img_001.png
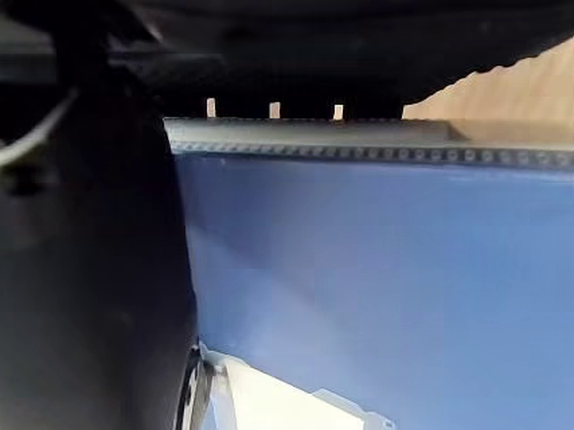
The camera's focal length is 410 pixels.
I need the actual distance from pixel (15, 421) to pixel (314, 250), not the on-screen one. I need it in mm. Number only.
53

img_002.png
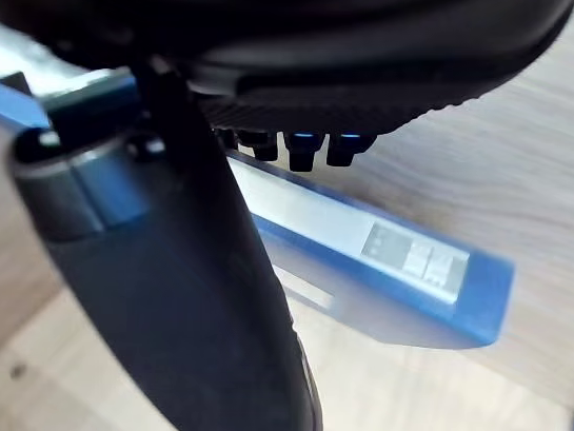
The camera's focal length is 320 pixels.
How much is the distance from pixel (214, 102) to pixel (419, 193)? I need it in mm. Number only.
219

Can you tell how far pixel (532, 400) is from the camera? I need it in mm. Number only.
336

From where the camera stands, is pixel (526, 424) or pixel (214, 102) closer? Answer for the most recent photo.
pixel (214, 102)

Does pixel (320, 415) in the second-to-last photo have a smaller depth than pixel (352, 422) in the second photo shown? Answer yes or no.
Yes.

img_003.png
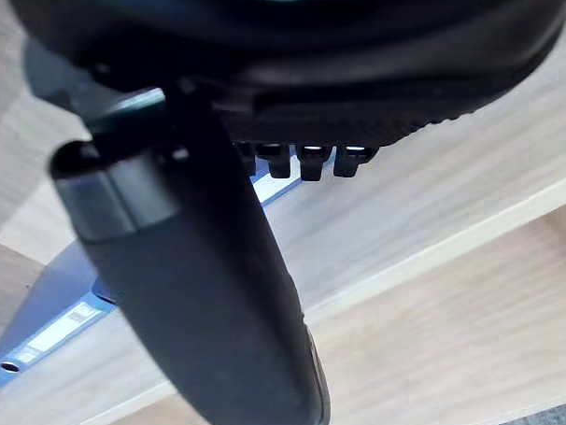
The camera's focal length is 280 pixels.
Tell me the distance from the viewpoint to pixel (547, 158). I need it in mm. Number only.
127

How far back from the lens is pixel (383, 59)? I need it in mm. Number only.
46

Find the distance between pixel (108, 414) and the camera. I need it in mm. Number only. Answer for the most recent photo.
225

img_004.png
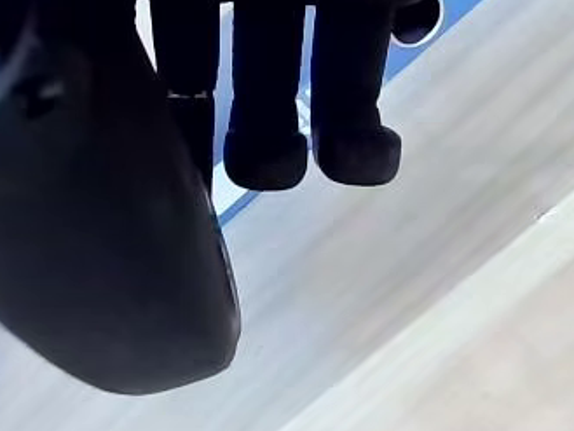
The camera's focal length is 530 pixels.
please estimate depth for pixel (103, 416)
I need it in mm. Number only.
222

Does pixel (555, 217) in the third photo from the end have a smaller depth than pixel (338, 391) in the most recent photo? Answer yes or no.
No.

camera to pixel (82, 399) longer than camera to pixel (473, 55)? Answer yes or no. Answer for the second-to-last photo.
Yes.

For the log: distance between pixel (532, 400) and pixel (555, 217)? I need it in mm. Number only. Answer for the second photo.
252

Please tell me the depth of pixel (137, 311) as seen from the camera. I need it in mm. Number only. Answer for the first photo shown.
61

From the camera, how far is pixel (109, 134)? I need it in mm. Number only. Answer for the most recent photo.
50

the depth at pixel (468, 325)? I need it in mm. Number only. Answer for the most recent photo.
149

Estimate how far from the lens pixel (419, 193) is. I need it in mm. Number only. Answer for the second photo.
247

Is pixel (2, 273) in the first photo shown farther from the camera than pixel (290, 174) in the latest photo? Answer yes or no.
No.

